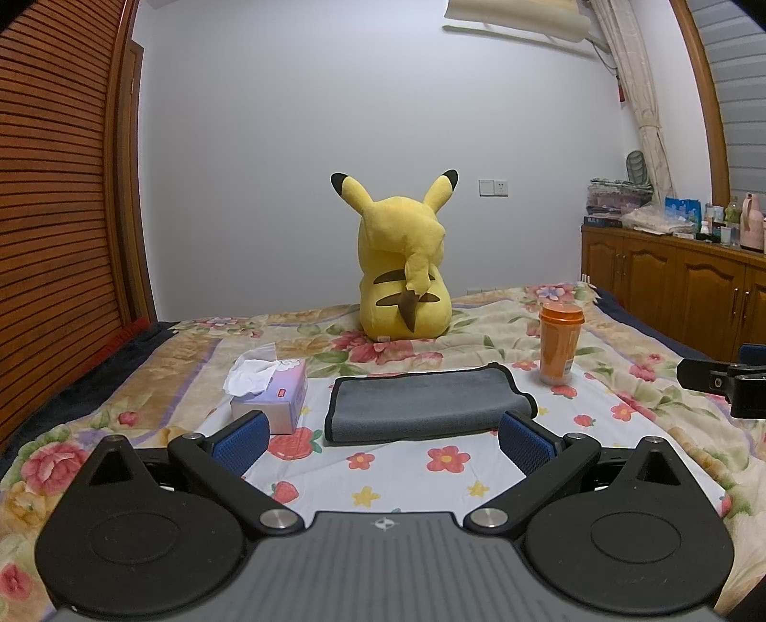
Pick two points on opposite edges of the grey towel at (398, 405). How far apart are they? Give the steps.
Real size ≈ 30.4 cm
Edge pixels: (327, 413), (528, 393)
Size in the image = √((528 − 327)² + (413 − 393)²) = 202 px
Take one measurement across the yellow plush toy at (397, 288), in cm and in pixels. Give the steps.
Real size ≈ 35.4 cm
Edge pixels: (395, 197), (399, 339)
Size in the image = √((399 − 395)² + (339 − 197)²) = 142 px
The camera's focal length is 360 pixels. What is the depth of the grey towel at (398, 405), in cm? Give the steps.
Distance from the camera = focal length × real size ÷ size in the image = 360 × 30.4 ÷ 202 = 54.2 cm
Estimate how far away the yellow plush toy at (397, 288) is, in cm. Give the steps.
Distance from the camera = focal length × real size ÷ size in the image = 360 × 35.4 ÷ 142 = 89.7 cm
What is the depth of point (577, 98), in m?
1.62
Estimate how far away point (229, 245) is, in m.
1.74
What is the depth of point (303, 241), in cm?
178.3
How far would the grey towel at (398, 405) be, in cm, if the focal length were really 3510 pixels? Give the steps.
Distance from the camera = focal length × real size ÷ size in the image = 3510 × 30.4 ÷ 202 = 528.2 cm
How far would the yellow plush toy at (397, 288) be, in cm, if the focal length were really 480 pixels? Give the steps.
Distance from the camera = focal length × real size ÷ size in the image = 480 × 35.4 ÷ 142 = 119.7 cm
